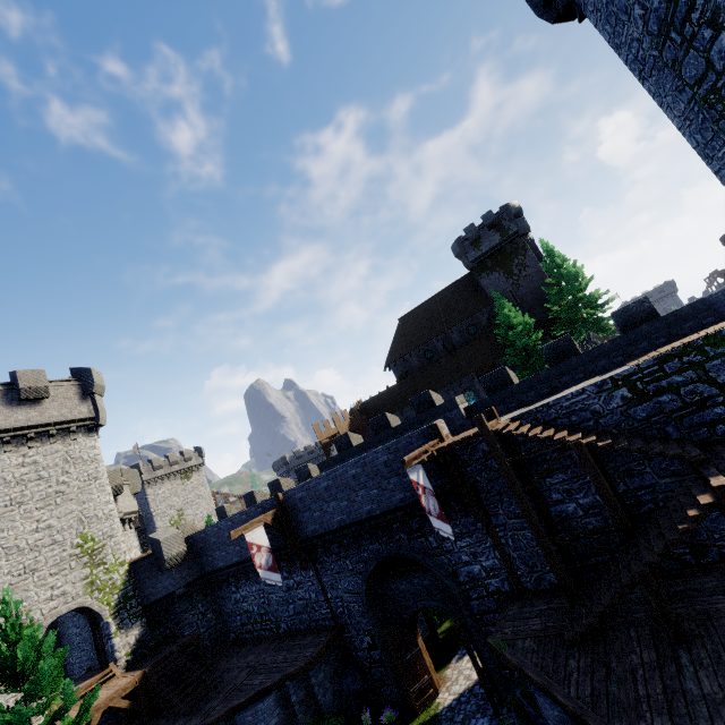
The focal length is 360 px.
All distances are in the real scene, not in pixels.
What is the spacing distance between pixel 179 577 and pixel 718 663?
24.6 metres

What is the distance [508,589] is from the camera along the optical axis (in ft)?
45.4

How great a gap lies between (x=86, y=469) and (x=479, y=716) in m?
24.1

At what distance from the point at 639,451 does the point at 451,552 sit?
828cm

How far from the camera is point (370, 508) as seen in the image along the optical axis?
16406 millimetres

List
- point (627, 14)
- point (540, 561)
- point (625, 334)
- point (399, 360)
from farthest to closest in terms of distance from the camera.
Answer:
1. point (399, 360)
2. point (625, 334)
3. point (540, 561)
4. point (627, 14)

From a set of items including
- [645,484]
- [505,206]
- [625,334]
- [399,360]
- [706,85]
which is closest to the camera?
[706,85]

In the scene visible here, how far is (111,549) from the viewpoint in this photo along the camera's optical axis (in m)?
21.3

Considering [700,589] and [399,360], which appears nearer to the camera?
[700,589]

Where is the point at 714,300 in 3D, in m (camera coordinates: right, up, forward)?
(12.66, 2.22, 13.05)

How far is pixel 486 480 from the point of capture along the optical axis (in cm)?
1409

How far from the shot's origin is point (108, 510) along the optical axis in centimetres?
2211

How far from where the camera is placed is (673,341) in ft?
44.4

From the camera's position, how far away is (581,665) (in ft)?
30.4

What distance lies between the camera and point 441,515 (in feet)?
40.6

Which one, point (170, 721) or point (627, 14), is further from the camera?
point (170, 721)

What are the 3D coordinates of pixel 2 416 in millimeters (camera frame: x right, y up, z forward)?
(-20014, -2994, 20172)

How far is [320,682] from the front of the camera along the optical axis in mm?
16266

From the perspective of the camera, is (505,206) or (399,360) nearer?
(505,206)

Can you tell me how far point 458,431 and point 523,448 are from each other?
468 centimetres

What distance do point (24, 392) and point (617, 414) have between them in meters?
29.5

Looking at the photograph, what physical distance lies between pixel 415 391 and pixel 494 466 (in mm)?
28802

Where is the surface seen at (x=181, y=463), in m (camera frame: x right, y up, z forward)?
(-29.47, -16.54, 59.12)
